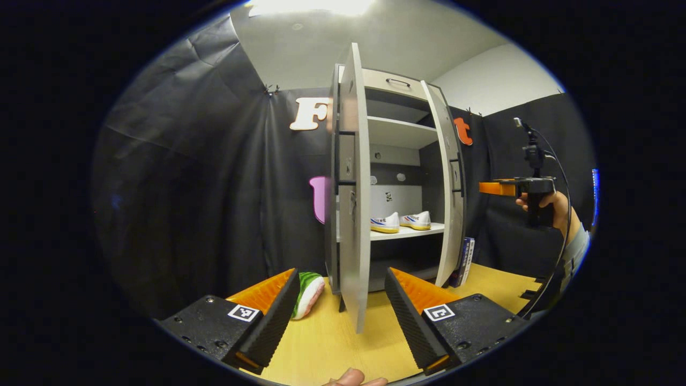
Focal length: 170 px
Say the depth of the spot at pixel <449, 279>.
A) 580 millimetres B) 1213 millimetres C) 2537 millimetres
A) 580 millimetres
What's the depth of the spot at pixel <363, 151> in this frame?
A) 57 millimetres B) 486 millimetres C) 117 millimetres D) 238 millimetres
D) 238 millimetres
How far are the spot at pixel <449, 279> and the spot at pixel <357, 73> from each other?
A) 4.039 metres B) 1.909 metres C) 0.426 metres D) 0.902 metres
D) 0.902 metres
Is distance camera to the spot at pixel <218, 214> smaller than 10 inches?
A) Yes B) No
B) No
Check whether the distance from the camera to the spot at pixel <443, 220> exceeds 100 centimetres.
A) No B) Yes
A) No
